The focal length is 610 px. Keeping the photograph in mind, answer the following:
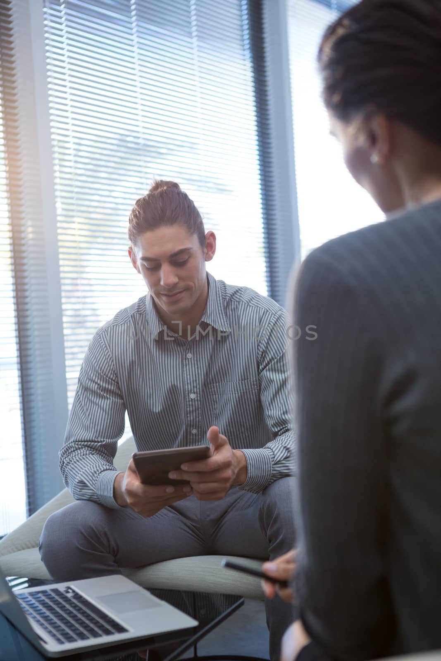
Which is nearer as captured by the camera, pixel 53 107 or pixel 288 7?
pixel 53 107

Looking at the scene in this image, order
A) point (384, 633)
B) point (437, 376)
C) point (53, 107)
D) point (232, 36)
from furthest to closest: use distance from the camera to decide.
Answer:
1. point (232, 36)
2. point (53, 107)
3. point (384, 633)
4. point (437, 376)

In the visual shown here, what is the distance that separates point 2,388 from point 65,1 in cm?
164

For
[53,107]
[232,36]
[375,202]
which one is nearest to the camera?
[375,202]

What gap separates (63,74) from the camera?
8.32 ft

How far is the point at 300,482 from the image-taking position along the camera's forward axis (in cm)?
58

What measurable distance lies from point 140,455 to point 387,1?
2.86ft

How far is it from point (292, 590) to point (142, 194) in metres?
2.31

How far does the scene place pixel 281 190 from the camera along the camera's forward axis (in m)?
3.58

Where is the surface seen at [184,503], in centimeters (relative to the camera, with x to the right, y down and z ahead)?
(-10, 50, 174)

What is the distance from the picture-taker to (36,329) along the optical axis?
2.46 meters

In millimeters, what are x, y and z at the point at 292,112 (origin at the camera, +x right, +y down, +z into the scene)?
(426, -1286, 3576)

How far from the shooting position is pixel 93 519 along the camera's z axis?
156 centimetres

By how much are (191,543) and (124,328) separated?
0.68 meters

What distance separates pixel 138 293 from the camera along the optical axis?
280 centimetres

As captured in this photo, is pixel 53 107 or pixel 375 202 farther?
pixel 53 107

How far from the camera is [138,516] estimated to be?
1665mm

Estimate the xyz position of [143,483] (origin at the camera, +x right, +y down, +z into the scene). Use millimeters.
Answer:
(-174, 346, 1371)

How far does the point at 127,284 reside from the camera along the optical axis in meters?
2.77

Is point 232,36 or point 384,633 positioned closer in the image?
point 384,633

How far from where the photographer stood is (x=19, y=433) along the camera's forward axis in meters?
2.42

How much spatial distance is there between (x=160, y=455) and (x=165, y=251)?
78 centimetres

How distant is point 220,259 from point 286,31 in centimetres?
146
